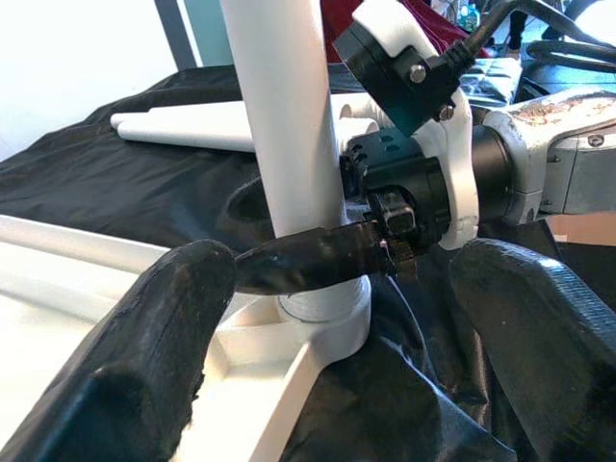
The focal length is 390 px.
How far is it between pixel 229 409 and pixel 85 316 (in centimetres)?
12.8

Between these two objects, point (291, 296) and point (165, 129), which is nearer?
point (291, 296)

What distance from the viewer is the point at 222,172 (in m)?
0.401

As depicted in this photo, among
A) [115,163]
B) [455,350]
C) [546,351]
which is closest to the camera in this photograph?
[546,351]

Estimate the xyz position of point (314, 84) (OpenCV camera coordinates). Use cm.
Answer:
(0.1, -5.9, 15.3)

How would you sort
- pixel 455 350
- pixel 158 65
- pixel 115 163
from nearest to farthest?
1. pixel 455 350
2. pixel 115 163
3. pixel 158 65

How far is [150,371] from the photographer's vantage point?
0.061 metres

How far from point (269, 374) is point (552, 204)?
0.162 m

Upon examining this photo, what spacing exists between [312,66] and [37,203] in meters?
0.391

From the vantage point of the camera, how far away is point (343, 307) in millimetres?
195

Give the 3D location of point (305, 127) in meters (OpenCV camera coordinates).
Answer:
(-0.003, -0.042, 0.158)

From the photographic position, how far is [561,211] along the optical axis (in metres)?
0.187

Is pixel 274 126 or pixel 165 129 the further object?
pixel 165 129

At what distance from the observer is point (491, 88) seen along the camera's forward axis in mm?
517

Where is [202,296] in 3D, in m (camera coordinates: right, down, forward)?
(-0.023, 0.014, 0.082)

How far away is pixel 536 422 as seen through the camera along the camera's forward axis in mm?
71

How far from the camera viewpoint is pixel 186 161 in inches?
17.31

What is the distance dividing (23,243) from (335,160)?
29.4cm

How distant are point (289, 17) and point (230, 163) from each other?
0.287 metres

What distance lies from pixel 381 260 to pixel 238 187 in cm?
23.1

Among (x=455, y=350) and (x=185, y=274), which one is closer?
(x=185, y=274)

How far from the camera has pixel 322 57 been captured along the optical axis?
15.4 cm

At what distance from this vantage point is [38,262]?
30.3 centimetres
